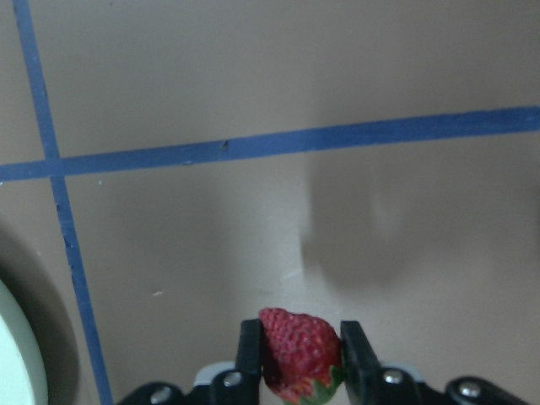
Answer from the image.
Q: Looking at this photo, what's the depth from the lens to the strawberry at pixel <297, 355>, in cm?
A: Roughly 13.5 cm from the viewpoint.
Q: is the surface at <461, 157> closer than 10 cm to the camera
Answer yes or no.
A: No.
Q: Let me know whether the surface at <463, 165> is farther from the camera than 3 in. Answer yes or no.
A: Yes.
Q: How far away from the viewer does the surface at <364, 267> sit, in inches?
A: Somewhere near 7.0 in.
